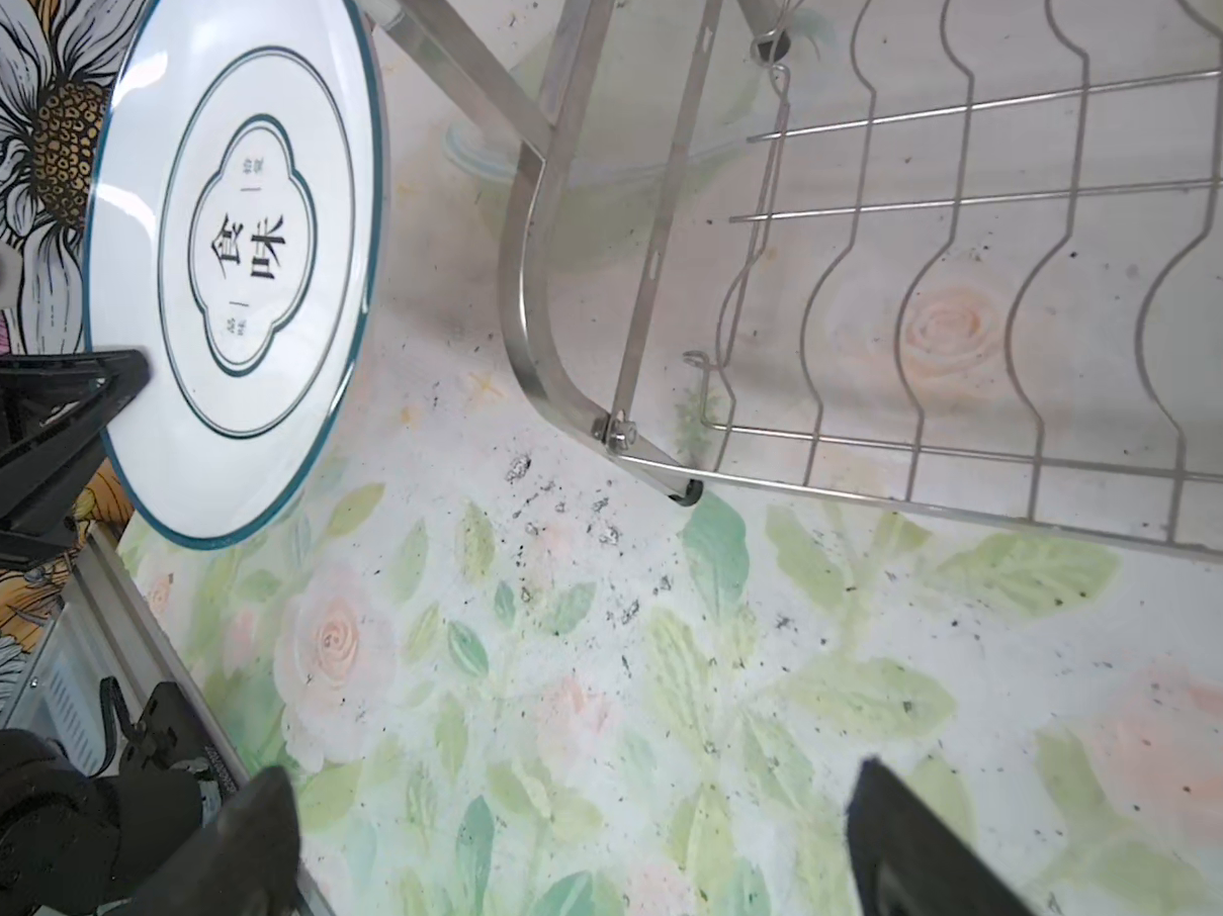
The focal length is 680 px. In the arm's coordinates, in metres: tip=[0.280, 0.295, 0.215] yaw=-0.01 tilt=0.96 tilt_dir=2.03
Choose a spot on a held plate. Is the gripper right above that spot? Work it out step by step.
Held plate: at (238, 225)
Going straight down, the gripper lands at: (868, 724)
Gap right in the image ≈ -0.161 m
Gap up in the image ≈ 0.157 m
Image right, in the arm's axes = (cos(yaw), sin(yaw)) = (cos(-0.01), sin(-0.01)) = (1.000, -0.010)
Image up, in the arm's axes = (-sin(yaw), cos(yaw)) = (0.010, 1.000)
Move = gap right × image right + gap up × image up = -0.161 × (1.000, -0.010) + 0.157 × (0.010, 1.000) = (-0.159, 0.159) m
Target = tip + move = (0.280, 0.295) + (-0.159, 0.159) = (0.121, 0.454) m
Distance to move = √((-0.159)² + 0.159²) = 0.225 m
Lined up (within 0.02 m)? 0.225 ≥ 0.02, so no
